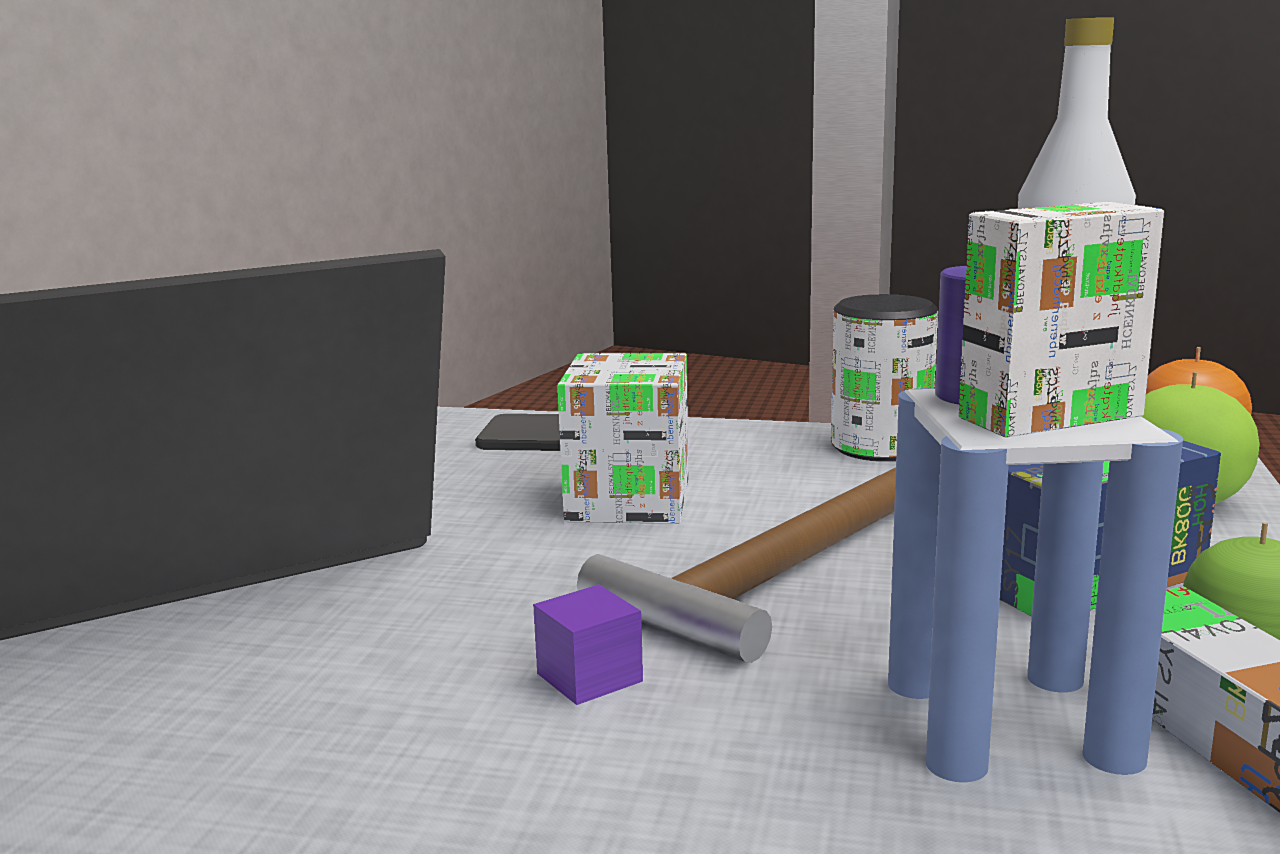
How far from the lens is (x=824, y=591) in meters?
0.665

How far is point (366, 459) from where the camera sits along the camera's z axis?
0.683 meters

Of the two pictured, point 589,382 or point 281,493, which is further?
point 589,382

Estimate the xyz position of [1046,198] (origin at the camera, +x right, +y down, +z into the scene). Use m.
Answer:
(0.272, -0.153, 0.808)

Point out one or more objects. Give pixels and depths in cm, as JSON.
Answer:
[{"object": "block", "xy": [588, 643], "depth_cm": 55.0}, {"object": "box", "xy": [624, 438], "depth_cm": 75.3}]

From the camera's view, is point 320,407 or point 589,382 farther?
point 589,382

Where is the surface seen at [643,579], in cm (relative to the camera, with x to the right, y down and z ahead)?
(0.2, 7.9, 62.5)

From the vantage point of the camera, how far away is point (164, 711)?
55.9cm

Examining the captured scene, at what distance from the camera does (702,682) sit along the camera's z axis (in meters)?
0.572

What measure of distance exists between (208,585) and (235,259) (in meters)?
2.626

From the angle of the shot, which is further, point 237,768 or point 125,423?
point 125,423

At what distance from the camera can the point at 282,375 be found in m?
0.627

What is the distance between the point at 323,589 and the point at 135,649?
0.345 ft

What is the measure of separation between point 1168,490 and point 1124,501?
16 millimetres

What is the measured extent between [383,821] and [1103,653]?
0.962 feet

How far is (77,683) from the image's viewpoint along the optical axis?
587 millimetres

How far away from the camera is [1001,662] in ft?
1.912

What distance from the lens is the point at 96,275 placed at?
9.111 feet
